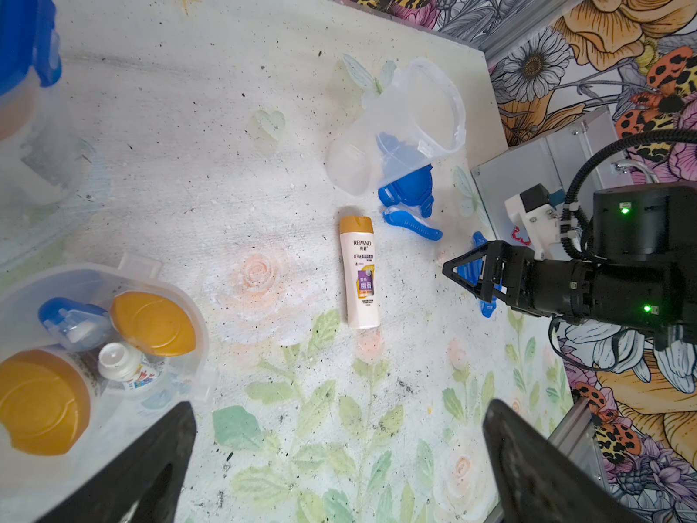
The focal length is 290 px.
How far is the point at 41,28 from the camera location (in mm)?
111

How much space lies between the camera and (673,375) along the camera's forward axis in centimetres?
52.9

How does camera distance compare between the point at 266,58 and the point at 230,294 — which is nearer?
the point at 230,294

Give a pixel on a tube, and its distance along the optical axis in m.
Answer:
[125, 365], 0.149 m

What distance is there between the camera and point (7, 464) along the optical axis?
0.606ft

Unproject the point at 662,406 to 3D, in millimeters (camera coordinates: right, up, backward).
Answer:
(568, -246, -548)

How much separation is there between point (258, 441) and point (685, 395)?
0.71 metres

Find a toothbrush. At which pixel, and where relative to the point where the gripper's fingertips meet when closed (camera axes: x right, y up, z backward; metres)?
[72, 321], offset (-0.123, 0.022, -0.035)

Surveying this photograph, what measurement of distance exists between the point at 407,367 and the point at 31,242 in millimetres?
372

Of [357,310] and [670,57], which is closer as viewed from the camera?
[357,310]

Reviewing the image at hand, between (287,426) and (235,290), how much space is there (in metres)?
0.13

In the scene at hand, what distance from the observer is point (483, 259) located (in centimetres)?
38.5

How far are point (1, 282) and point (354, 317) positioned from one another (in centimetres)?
27.4

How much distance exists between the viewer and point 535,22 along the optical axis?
0.57 m

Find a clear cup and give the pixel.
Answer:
(401, 120)

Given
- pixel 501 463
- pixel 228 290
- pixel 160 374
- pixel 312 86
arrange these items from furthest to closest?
pixel 312 86, pixel 228 290, pixel 160 374, pixel 501 463

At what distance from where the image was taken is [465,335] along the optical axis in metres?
0.45

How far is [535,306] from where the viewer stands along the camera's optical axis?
34.1 centimetres

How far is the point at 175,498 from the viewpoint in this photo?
0.09 m

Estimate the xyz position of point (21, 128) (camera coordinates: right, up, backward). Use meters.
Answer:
(-0.152, 0.058, -0.132)
